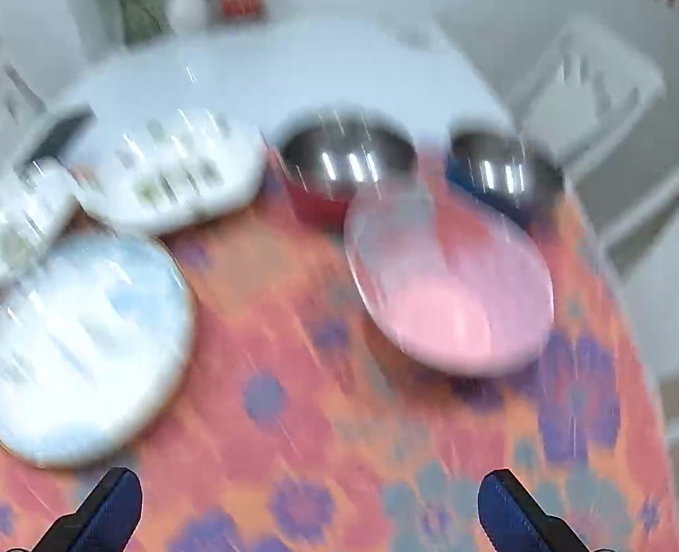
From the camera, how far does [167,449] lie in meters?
0.240

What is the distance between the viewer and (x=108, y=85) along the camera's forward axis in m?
0.631

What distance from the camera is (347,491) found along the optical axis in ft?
0.767

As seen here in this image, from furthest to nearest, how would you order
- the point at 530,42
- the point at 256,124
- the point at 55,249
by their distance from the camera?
the point at 530,42
the point at 256,124
the point at 55,249

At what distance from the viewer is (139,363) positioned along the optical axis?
26.8 centimetres

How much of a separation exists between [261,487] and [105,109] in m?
0.630

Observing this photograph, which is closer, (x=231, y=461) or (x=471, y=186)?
(x=231, y=461)

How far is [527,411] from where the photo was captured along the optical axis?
0.275 m

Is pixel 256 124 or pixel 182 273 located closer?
pixel 182 273

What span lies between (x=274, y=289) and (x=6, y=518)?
0.929 feet

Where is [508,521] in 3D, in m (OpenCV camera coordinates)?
(0.043, 0.057, 0.082)

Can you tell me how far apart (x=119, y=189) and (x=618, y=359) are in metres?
0.510

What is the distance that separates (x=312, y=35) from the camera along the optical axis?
31.04 inches

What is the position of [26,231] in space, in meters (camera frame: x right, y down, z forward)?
(-0.333, -0.067, 0.351)

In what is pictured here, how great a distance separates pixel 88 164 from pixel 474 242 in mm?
461

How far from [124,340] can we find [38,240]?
18.4 cm

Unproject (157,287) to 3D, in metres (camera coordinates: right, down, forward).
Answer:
(-0.144, 0.005, 0.306)

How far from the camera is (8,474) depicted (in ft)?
0.674

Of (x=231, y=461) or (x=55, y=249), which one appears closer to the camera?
(x=231, y=461)

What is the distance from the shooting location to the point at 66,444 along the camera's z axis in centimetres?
21.5

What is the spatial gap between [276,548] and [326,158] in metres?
0.336

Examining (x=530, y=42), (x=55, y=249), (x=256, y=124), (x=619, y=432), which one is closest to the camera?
(x=619, y=432)

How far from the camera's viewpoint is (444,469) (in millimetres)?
245
